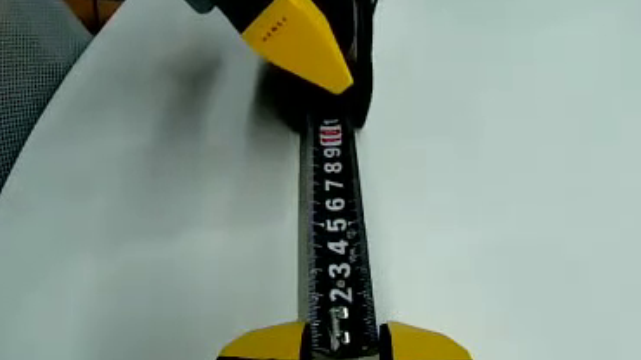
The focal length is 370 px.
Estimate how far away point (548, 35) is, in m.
0.284
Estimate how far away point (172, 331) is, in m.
0.125
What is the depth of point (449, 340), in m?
0.089
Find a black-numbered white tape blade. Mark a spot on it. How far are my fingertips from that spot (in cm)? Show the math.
Where the fingertips would meet: at (359, 311), depth ≈ 12.5 cm
Black-numbered white tape blade: at (340, 289), depth ≈ 11.8 cm
Ahead = object depth − fingertip depth = 11.8 − 12.5 = -0.7 cm
Right of the fingertips ≈ -0.7 cm
Down from the fingertips ≈ -1.2 cm
Total distance = √(ahead² + right² + down²) = √((-0.7)² + (-0.7)² + (-1.2)²) = 1.6 cm
